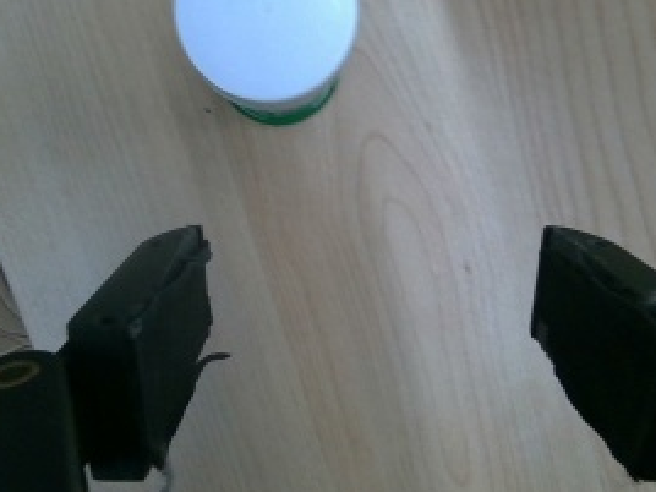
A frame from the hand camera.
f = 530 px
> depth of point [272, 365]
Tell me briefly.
Around 7.0 inches.
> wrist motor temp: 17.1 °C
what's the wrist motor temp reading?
17.1 °C
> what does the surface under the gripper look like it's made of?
Light wood or wood-effect laminate
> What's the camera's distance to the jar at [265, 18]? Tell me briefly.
Roughly 4.4 inches.
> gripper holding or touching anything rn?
No, there's nothing between the gripper's fingers.
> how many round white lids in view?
There is one round white lid.
